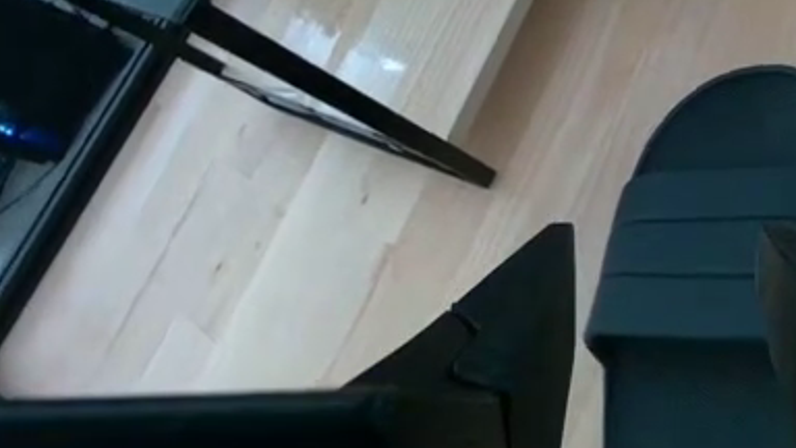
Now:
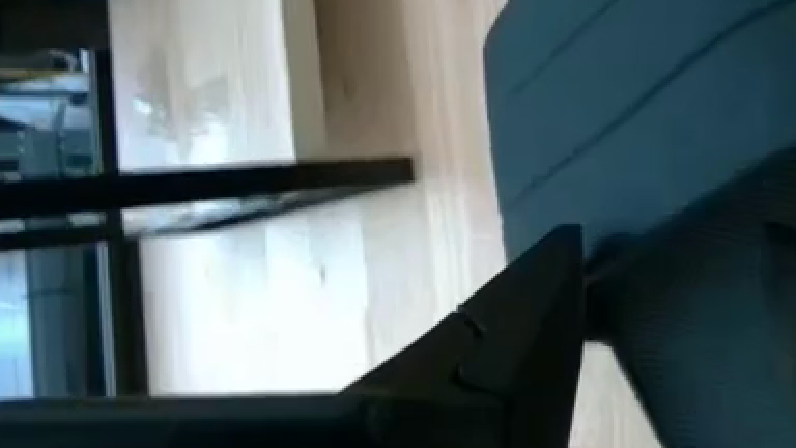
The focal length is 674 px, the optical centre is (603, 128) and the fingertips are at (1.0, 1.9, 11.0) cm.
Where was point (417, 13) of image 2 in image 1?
[557, 91]
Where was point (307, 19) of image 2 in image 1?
[500, 55]
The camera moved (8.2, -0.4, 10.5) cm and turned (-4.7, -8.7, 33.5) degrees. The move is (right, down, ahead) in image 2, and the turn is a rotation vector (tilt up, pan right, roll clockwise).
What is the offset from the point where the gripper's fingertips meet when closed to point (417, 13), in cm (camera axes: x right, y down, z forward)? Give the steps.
In image 1: (557, 91)
Lens distortion: small
Without the rotation = (557, 91) rotated by (4.7, 8.7, -33.5) degrees = (625, 41)
Parallax in x = 625 - 417 = 208 px
Pixels from centre = 625 - 603 = 22 px
Depth = (focal length × move right - pixels from centre × move ahead) / parallax = (674 × 8.2 - 22 × 10.5) / 208 = (5526.8 - 231) / 208 = 5295.8 / 208 = 25.5 cm
Right of the camera = (x - centre x) × depth / focal length = (417 - 603) × 25.5 / 674 = -7.0 cm
Down from the camera = (y - centre y) × depth / focal length = (13 - 128) × 25.5 / 674 = -4.4 cm
Offset = (right, down, depth) - fingertips = (-7.0, -4.4, 25.5) - (1.0, 1.9, 11.0) = (-8.0, -6.3, 14.5) cm
Between the fingers? no
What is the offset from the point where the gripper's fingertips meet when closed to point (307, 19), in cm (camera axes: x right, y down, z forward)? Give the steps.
In image 1: (500, 55)
Lens distortion: small
Without the rotation = (500, 55) rotated by (4.7, 8.7, -33.5) degrees = (558, 43)
Parallax in x = 558 - 307 = 251 px
Pixels from centre = 558 - 603 = -45 px
Depth = (focal length × move right - pixels from centre × move ahead) / parallax = (674 × 8.2 - (-45) × 10.5) / 251 = (5526.8 - (-472.5)) / 251 = 5999.3 / 251 = 23.9 cm
Right of the camera = (x - centre x) × depth / focal length = (307 - 603) × 23.9 / 674 = -10.5 cm
Down from the camera = (y - centre y) × depth / focal length = (19 - 128) × 23.9 / 674 = -3.9 cm
Offset = (right, down, depth) - fingertips = (-10.5, -3.9, 23.9) - (1.0, 1.9, 11.0) = (-11.5, -5.8, 12.9) cm
Between the fingers? no
